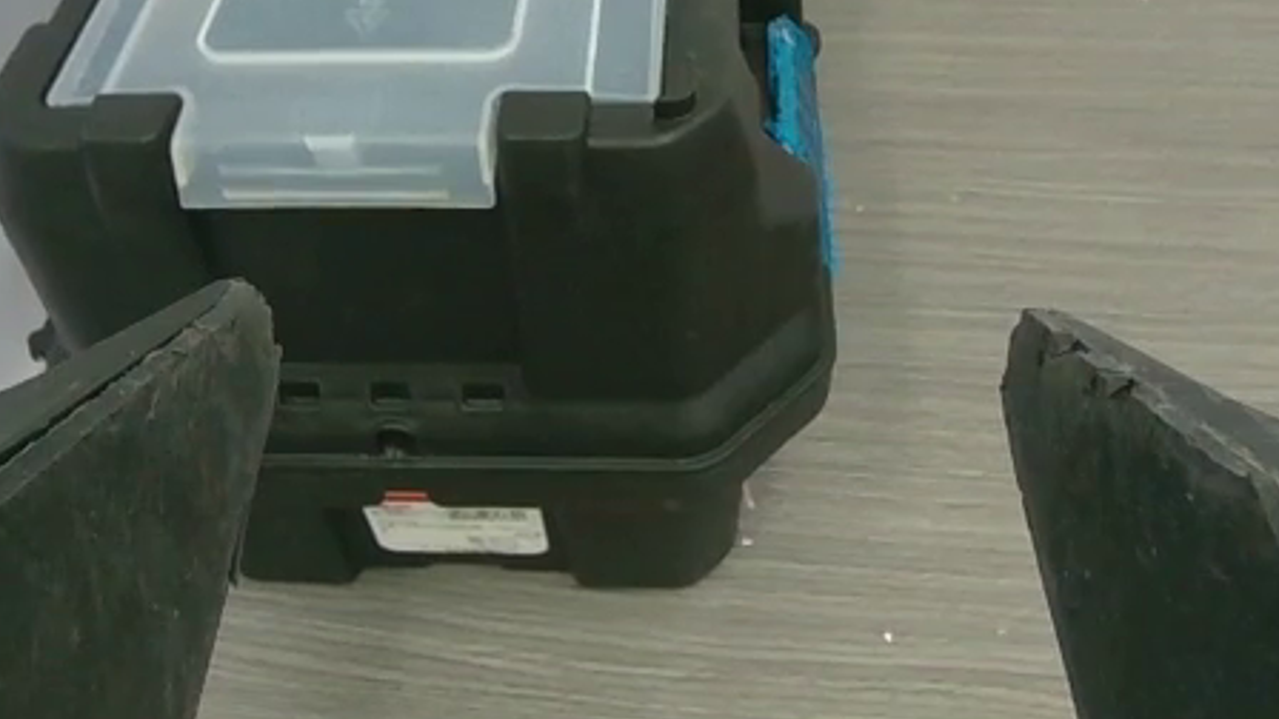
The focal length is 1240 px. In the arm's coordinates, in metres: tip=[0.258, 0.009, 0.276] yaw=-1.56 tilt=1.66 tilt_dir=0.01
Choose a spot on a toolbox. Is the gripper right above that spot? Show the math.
Toolbox: at (423, 67)
Going straight down, the gripper lands: below the image
Offset right in the image ~ -0.053 m
Offset up in the image ~ 0.125 m
Image right, in the arm's axes = (cos(yaw), sin(yaw)) = (cos(-1.56), sin(-1.56)) = (0.011, -1.000)
Image up, in the arm's axes = (-sin(yaw), cos(yaw)) = (1.000, 0.011)
Move = offset right * image right + offset up * image up = -0.053 * (0.011, -1.000) + 0.125 * (1.000, 0.011) = (0.124, 0.054) m
Goal = tip + move = (0.258, 0.009) + (0.124, 0.054) = (0.382, 0.063) m
Distance to move = sqrt(0.124**2 + 0.054**2) = 0.135 m
Lined up (within 0.02 m)? 0.135 >= 0.02, so no
